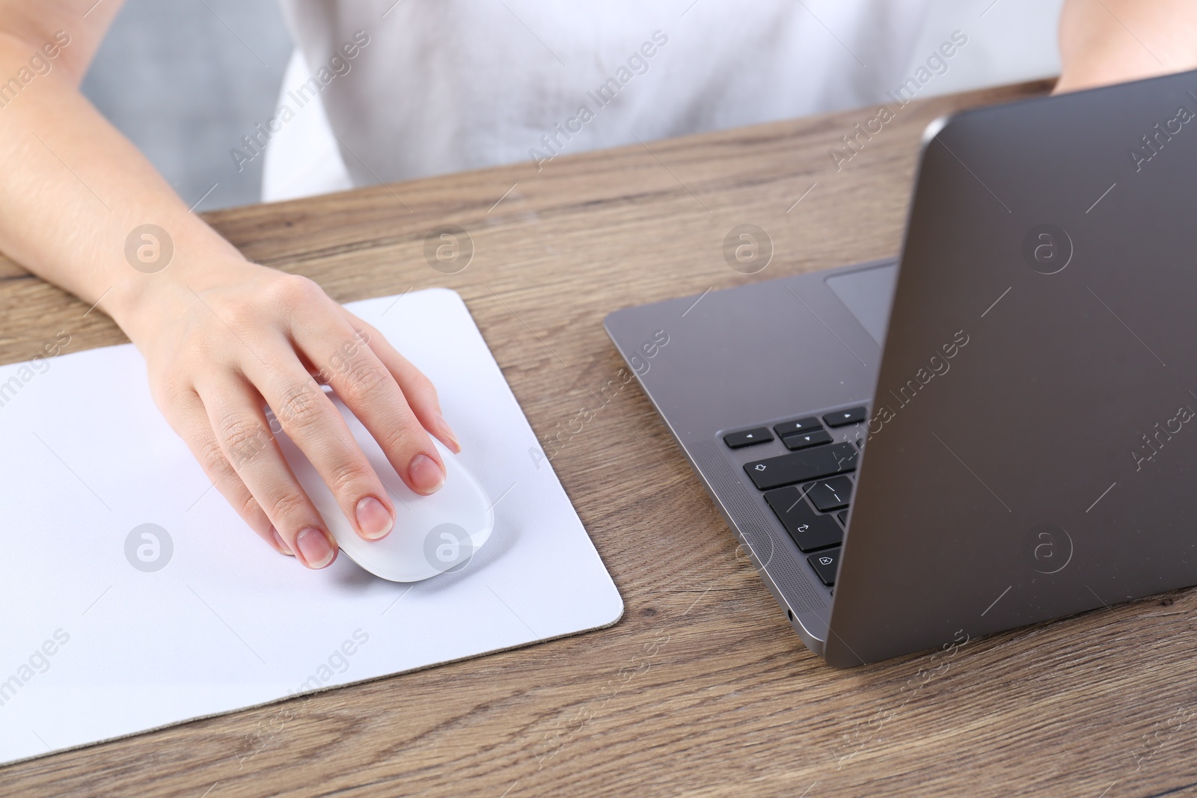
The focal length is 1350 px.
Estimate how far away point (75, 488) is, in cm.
48.5
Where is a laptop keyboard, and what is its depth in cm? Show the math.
Pixel: (807, 481)
Edges: (795, 419), (829, 586)
Apparent span = √((829 - 795)² + (586 - 419)²) = 170 px
True span ≈ 6.1 cm
Distance = focal length × true span / apparent span = 1350 × 6.1 / 170 = 48.4 cm
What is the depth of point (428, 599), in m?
0.454
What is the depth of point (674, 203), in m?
0.667
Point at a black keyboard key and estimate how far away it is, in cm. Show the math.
Pixel: (802, 466)
Edges: (749, 476), (856, 455)
Apparent span = √((856 - 749)² + (476 - 455)²) = 109 px
True span ≈ 3.9 cm
Distance = focal length × true span / apparent span = 1350 × 3.9 / 109 = 48.3 cm
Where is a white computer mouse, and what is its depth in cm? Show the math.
Pixel: (416, 514)
Edges: (279, 444), (480, 544)
Apparent span = √((480 - 279)² + (544 - 444)²) = 225 px
True span ≈ 7.7 cm
Distance = focal length × true span / apparent span = 1350 × 7.7 / 225 = 46.2 cm
